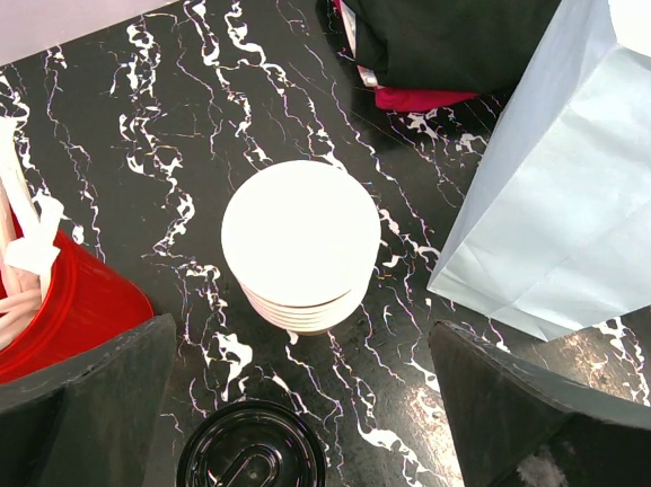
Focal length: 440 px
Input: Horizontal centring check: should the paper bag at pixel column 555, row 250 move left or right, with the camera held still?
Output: Left.
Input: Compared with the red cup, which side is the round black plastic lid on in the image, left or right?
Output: Right.
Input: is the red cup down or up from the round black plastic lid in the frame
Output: Up.
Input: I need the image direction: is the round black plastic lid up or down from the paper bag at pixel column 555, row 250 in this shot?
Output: Down.
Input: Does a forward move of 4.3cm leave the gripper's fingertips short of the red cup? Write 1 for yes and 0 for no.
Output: 1
